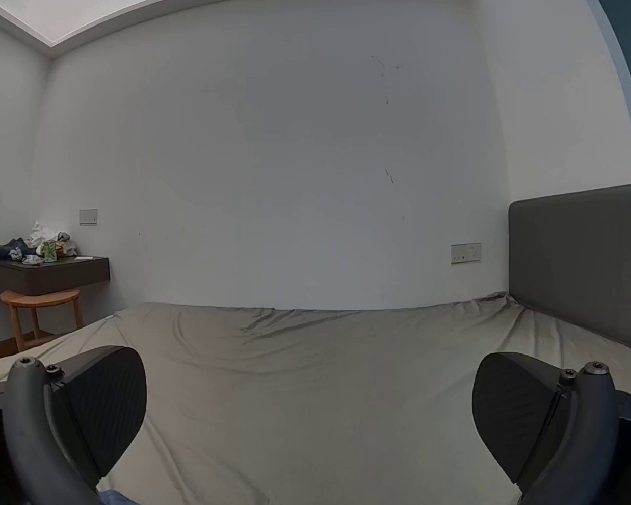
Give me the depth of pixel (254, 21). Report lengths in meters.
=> Depth: 1.302 meters.
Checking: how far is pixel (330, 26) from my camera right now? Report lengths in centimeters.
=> 129.0 centimeters or so.
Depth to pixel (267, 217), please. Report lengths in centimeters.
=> It's 140.8 centimeters away.
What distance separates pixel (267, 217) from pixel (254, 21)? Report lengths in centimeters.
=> roughly 118.2 centimeters
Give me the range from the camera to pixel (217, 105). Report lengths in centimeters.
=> It's about 136.4 centimeters away.
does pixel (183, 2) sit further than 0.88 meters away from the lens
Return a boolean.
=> True
